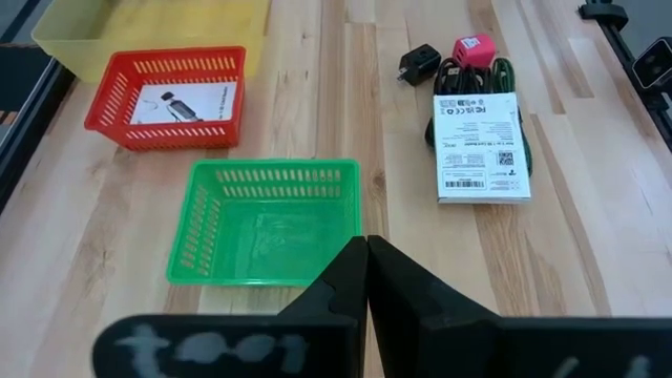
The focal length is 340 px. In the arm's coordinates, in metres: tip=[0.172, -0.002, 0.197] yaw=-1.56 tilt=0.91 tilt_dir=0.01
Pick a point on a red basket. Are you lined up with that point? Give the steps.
Red basket: at (211, 64)
Going straight down, the gripper lands at: (351, 345)
Offset right in the picture: about -0.157 m
Offset up in the picture: about 0.285 m
Picture right, in the arm's axes = (cos(yaw), sin(yaw)) = (cos(-1.56), sin(-1.56)) = (0.011, -1.000)
Picture up, in the arm's axes = (-sin(yaw), cos(yaw)) = (1.000, 0.011)
Move = offset right * picture right + offset up * picture up = -0.157 * (0.011, -1.000) + 0.285 * (1.000, 0.011) = (0.283, 0.160) m
New position = tip + move = (0.172, -0.002) + (0.283, 0.160) = (0.455, 0.158) m
Length of the move = sqrt(0.283^2 + 0.160^2) = 0.325 m
Lined up (within 0.02 m)? 0.325 >= 0.02, so no
